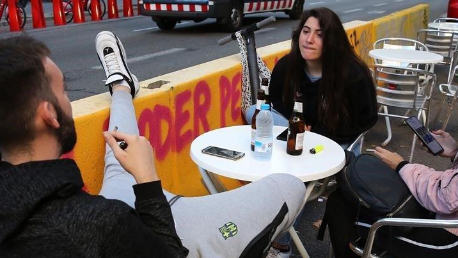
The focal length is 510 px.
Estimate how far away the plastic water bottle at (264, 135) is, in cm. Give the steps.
Edge pixels: (263, 103), (263, 160)
Real size ≈ 29.0 cm
Apparent size = 160 - 103 = 57 px
Depth = focal length × real size / apparent size = 510 × 29.0 / 57 = 259.5 cm
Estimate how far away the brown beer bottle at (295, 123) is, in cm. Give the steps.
Edge pixels: (301, 94), (293, 155)
Real size ≈ 32.2 cm
Apparent size = √((301 - 293)² + (155 - 94)²) = 62 px
Depth = focal length × real size / apparent size = 510 × 32.2 / 62 = 264.9 cm
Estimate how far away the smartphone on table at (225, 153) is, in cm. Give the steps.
Edge pixels: (203, 148), (242, 157)
Real size ≈ 20.5 cm
Apparent size = √((242 - 203)² + (157 - 148)²) = 40 px
Depth = focal length × real size / apparent size = 510 × 20.5 / 40 = 261.4 cm
